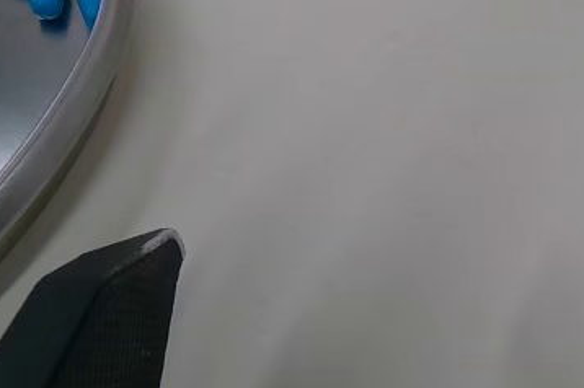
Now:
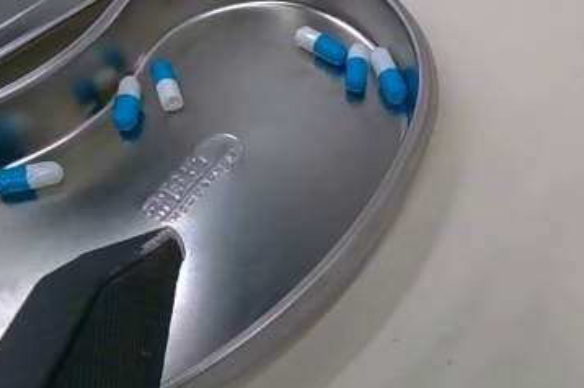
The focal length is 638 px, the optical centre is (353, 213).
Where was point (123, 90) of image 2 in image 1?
out of view
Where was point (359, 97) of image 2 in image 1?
[55, 25]
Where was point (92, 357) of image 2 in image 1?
on the gripper
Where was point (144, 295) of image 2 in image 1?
on the gripper
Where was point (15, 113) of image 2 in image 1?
out of view
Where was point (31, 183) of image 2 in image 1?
out of view
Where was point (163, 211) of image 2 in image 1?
out of view
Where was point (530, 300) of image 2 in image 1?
[265, 274]
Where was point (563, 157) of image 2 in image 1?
[318, 87]
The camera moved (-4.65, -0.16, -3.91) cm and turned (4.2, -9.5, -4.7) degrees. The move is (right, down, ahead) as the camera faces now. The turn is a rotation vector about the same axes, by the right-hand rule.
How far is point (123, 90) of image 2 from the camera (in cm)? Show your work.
Match in image 1: out of view, so can't triangulate
Depth ≈ 20.7 cm
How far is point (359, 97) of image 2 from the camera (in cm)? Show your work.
Match in image 1: (55, 25)
Lens distortion: small
With the camera's turn undone = (55, 25) rotated by (-4.2, 9.5, 4.7) degrees = (193, 66)
Disparity in x = 193 − 359 = -166 px
Pixels from centre = 193 − 353 = -160 px
Depth = (focal length × move right − pixels from centre × move ahead) / disparity = (638 × (-4.65) − (-160) × (-3.91)) / (-166) = (-2966.7 − 625.6) / (-166) = -3592.3 / (-166) = 21.6 cm
